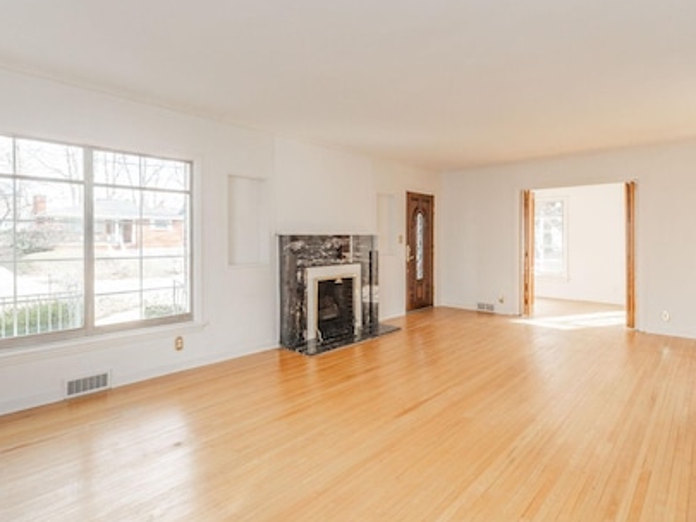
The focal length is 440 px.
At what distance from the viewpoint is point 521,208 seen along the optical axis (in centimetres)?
772

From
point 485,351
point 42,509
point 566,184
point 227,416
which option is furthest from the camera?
point 566,184

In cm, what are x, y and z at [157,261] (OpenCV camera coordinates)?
(-192, 1, 436)

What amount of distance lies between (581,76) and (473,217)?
4665mm

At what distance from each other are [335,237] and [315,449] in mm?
3541

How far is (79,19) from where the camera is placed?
103 inches

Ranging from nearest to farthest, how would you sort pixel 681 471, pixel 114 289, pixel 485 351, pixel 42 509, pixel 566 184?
pixel 42 509 → pixel 681 471 → pixel 114 289 → pixel 485 351 → pixel 566 184

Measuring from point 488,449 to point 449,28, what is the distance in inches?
105

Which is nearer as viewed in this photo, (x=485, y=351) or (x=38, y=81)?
(x=38, y=81)

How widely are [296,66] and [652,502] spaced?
11.4ft

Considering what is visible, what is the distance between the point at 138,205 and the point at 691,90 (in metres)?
5.13

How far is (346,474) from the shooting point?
2516mm

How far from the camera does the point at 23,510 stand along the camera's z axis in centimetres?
211

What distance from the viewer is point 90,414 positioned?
3.31 metres

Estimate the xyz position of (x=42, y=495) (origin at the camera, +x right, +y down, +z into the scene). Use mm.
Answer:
(-1620, 1238, 2249)

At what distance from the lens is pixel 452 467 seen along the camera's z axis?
8.61ft

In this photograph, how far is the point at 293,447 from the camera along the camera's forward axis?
2843 mm

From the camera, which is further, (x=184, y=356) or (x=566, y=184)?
(x=566, y=184)

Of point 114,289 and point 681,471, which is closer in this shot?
point 681,471

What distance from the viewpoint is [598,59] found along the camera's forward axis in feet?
11.0

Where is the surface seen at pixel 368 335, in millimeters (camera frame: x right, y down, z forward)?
(259, 1022, 6084)

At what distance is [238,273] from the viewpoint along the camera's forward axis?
5.04m

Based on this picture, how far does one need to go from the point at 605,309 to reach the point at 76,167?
340 inches
